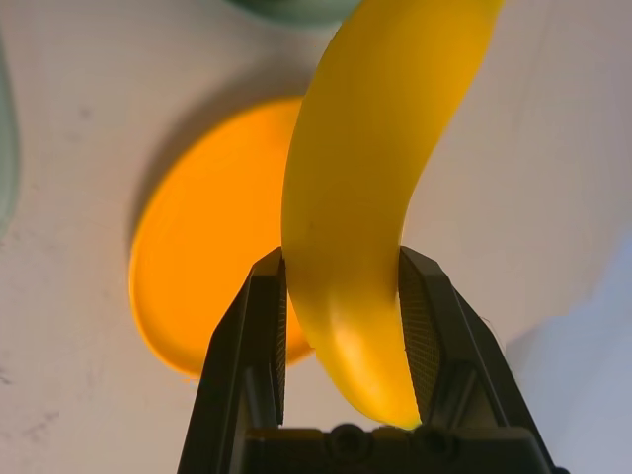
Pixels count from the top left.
Q: Judging by depth only, is the surface at (318, 119) nearer to the viewer than the surface at (145, 279)?
(A) No
(B) Yes
A: (B)
Q: Is the yellow plate at (212, 238) nearer to the point the photo was taken from than the surface at (265, 403)?
(A) Yes
(B) No
A: (B)
Q: Camera-to-surface at (102, 337) range?
(A) 75 centimeters
(B) 42 centimeters
(C) 135 centimeters
(D) 23 centimeters
A: (D)
Q: how far apart the surface at (102, 337) and the yellow plate at (212, 238)
(A) 19 centimeters
(B) 4 centimeters
(C) 9 centimeters
(D) 41 centimeters
A: (C)
Q: So how far away from us is the surface at (567, 123) in this picture?
(A) 39 centimeters
(B) 21 centimeters
A: (A)
Q: Find how much deeper the surface at (505, 243) is than the surface at (378, 443) in this image.
(A) 18 centimeters
(B) 37 centimeters
A: (B)
